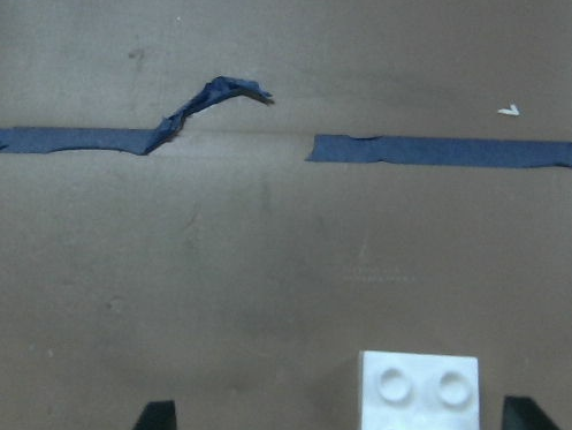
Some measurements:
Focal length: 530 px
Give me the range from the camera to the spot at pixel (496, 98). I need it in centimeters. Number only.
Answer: 18.7
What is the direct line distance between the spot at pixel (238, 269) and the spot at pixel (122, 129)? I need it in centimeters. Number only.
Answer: 6.8
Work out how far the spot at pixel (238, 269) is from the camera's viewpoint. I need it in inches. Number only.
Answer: 7.0
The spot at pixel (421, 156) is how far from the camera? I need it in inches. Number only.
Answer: 7.2
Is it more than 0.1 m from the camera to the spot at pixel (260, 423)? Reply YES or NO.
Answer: YES
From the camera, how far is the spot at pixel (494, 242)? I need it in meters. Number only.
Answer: 0.174
